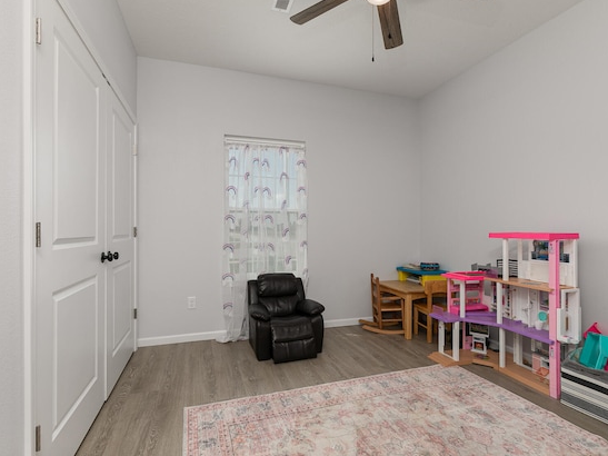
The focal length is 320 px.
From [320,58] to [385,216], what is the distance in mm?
2052

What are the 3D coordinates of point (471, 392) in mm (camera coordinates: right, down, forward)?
(1250, 1224, 2364)

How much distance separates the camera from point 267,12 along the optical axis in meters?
2.60

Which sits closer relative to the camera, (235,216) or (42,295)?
(42,295)

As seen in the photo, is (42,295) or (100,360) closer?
(42,295)

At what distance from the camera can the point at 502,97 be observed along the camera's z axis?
3173mm

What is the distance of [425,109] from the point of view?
4.28 m

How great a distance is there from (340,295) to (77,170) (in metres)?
3.05

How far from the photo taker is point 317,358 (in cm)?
298

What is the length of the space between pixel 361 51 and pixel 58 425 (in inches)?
143

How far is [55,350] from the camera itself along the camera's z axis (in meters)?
1.43

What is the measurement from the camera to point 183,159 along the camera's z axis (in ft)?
11.2

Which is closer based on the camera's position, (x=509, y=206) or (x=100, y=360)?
(x=100, y=360)

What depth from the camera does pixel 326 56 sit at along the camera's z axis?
10.8 ft

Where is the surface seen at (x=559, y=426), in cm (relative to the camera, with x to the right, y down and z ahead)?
(156, 122, 195)

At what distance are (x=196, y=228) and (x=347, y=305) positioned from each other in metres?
2.05

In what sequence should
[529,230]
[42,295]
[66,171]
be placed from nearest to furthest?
[42,295], [66,171], [529,230]

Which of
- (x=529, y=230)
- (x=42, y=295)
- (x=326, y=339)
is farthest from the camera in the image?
(x=326, y=339)

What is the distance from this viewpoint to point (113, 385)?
2.37 metres

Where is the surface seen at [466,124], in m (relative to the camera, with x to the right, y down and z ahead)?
(1.83, -1.17, 3.61)

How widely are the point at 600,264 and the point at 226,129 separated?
11.8 feet

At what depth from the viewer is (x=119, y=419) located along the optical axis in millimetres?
1982

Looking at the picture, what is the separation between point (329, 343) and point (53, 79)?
3.09 meters
